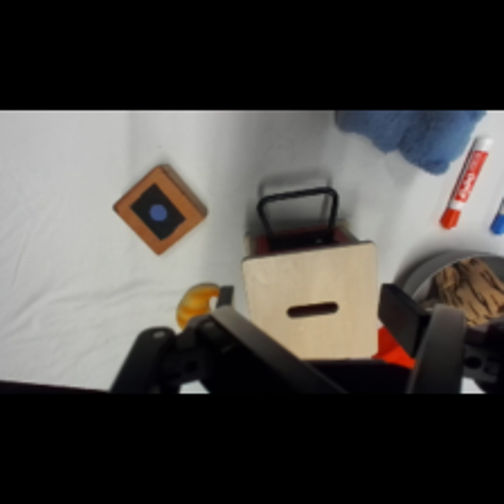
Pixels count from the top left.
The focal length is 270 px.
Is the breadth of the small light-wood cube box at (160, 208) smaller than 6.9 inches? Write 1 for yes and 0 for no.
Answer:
1
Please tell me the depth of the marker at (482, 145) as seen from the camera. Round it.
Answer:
14 inches
